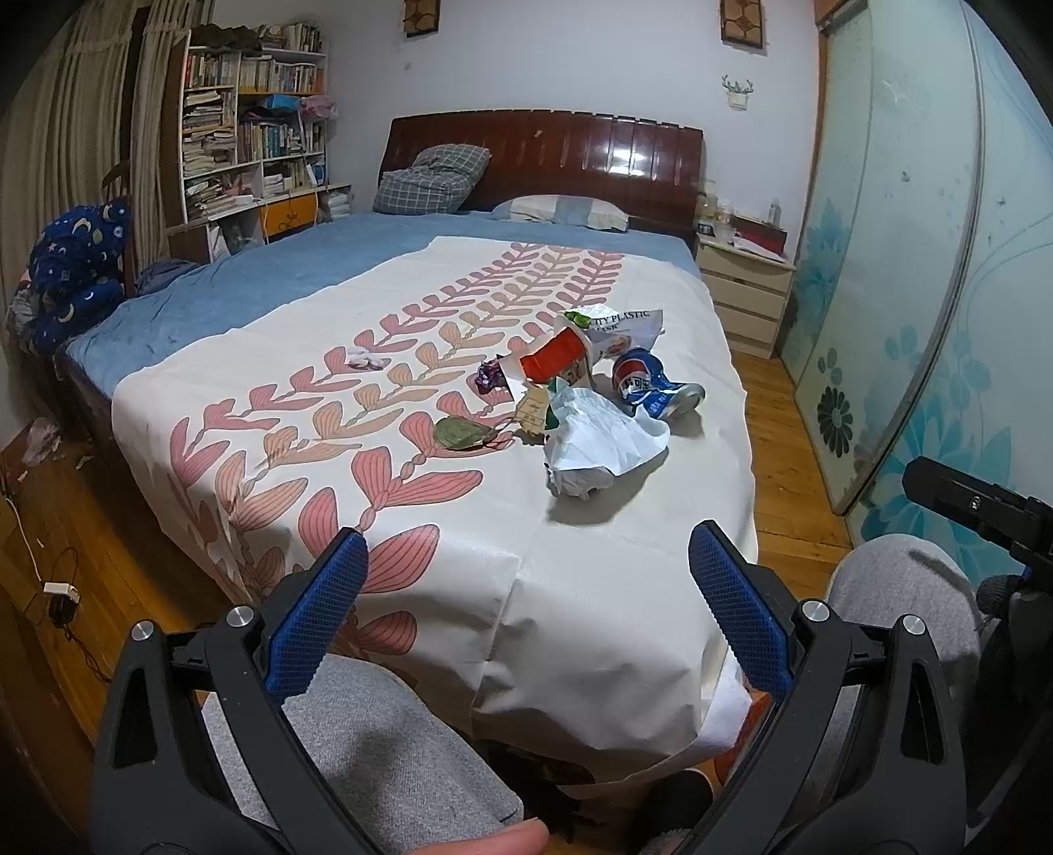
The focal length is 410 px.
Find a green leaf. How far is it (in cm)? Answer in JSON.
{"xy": [464, 435], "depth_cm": 35.8}
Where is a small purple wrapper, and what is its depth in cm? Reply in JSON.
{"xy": [487, 379], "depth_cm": 47.5}
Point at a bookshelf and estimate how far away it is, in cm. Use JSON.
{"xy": [251, 132], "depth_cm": 151.4}
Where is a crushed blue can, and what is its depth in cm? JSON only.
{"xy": [652, 389], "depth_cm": 40.1}
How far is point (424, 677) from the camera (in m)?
0.25
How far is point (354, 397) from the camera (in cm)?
43.0
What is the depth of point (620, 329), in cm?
39.7
